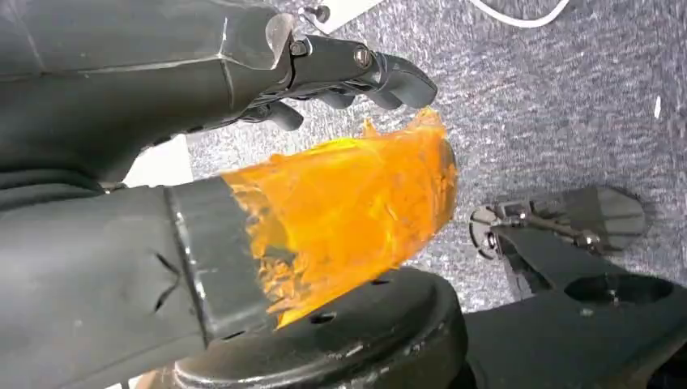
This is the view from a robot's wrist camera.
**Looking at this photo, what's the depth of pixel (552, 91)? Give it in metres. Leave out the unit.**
0.471

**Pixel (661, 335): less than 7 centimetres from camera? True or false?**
False

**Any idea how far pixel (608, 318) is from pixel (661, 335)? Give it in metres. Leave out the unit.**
0.020

